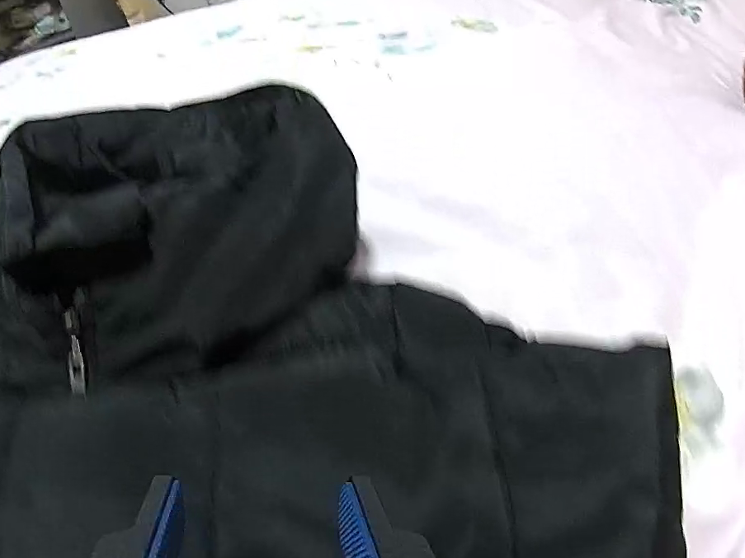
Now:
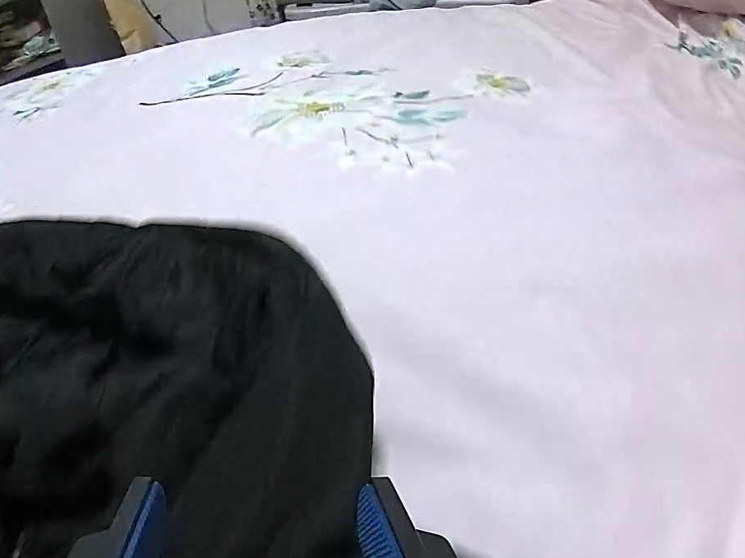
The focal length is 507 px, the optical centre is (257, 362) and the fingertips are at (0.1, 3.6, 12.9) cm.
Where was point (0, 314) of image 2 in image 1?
[49, 190]
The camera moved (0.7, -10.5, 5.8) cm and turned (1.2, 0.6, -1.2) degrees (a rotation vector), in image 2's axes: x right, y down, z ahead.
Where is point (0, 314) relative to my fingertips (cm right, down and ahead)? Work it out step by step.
In image 1: (49, 190)
Lens distortion: too large to triangulate
Estimated depth ≈ 30.3 cm
Right of the camera ≈ -17.0 cm
Down from the camera ≈ -3.1 cm
From the fingertips = (right, down, depth) − fingertips = (-17.0, -3.1, 30.3) − (0.1, 3.6, 12.9) = (-17.1, -6.7, 17.4) cm
Between the fingers? no
